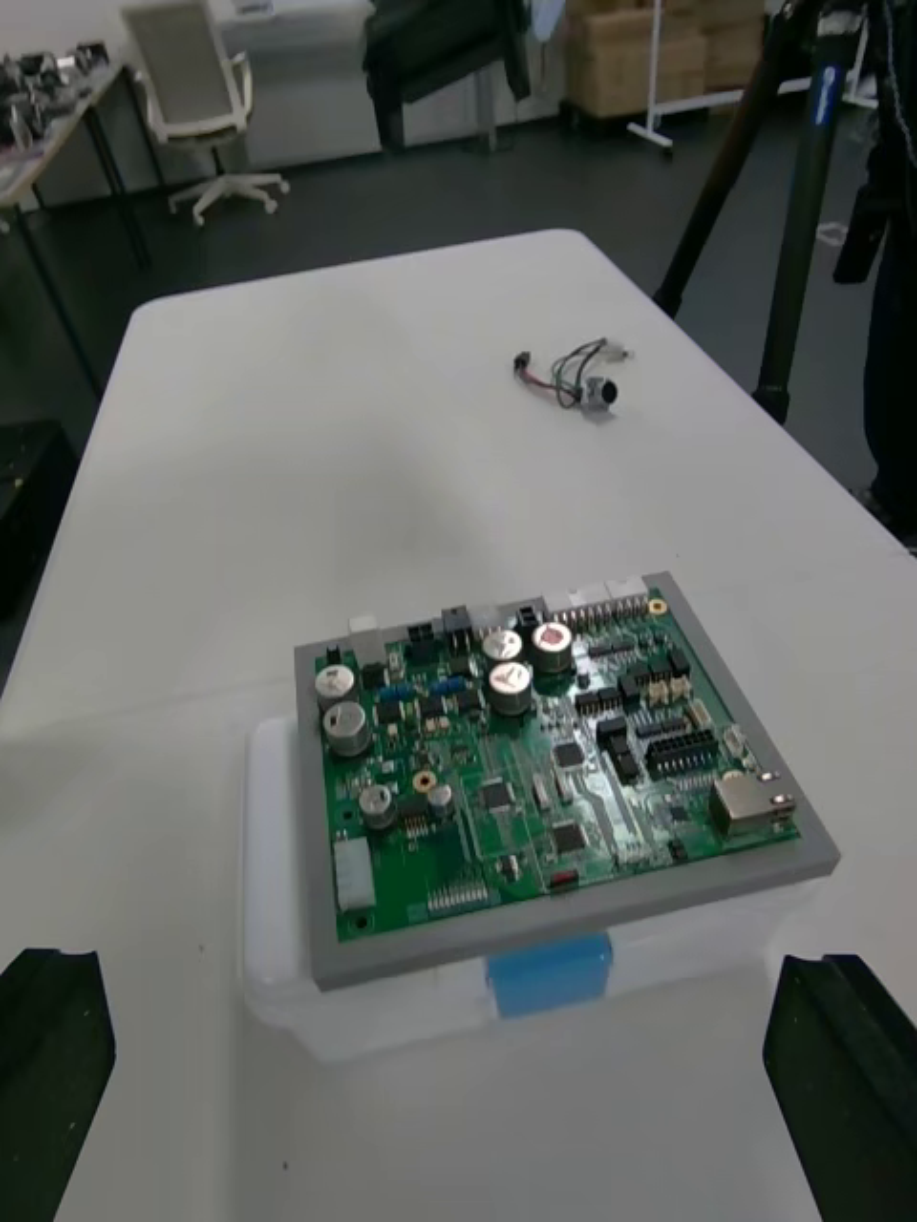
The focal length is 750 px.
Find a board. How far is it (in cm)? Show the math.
Location: (635, 749)
Edges: (325, 793), (726, 704)
Apparent size = sqrt((726 - 325)^2 + (793 - 704)^2) = 411 px
Real size ≈ 17.0 cm
Distance = focal length * real size / apparent size = 750 * 17.0 / 411 = 31.0 cm
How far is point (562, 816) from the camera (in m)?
0.287
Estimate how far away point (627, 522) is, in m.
0.656
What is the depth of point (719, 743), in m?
0.295
